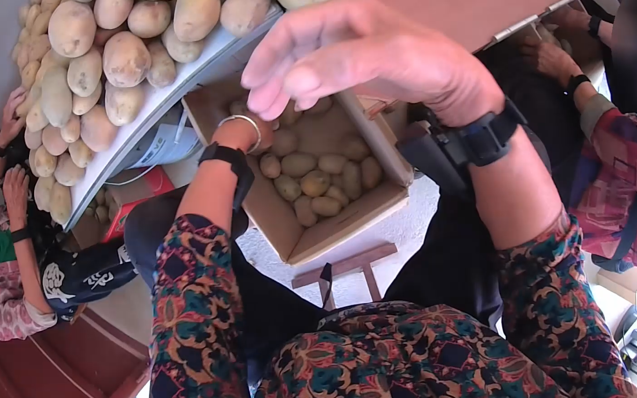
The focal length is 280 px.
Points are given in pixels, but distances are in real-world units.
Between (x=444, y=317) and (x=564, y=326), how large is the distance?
0.129 metres

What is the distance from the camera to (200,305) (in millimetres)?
219

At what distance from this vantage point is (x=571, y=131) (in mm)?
381

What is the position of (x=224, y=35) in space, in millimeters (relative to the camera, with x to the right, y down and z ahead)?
(-126, -208, 301)

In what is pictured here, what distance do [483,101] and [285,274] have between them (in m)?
0.716

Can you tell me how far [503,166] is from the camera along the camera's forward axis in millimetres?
177

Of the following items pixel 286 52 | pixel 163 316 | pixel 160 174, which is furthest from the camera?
pixel 160 174

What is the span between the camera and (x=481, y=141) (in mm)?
174

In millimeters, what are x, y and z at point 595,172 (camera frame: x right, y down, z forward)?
(512, -38, 322)

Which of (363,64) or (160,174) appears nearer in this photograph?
(363,64)

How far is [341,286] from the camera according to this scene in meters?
0.759

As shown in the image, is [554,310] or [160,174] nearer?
[554,310]

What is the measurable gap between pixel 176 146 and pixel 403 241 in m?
0.645

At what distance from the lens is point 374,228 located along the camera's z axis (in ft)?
2.430

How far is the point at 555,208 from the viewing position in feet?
0.580

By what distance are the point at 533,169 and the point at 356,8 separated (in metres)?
0.177

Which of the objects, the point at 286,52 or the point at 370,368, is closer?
the point at 286,52

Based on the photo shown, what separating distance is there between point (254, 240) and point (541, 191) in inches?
28.30

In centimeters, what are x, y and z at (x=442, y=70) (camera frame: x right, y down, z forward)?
(7.2, -7.5, 13.9)

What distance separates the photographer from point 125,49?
23.8 centimetres

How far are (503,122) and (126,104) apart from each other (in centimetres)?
41.7

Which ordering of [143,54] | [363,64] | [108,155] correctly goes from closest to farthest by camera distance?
[363,64], [143,54], [108,155]

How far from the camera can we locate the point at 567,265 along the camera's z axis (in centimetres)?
17.6
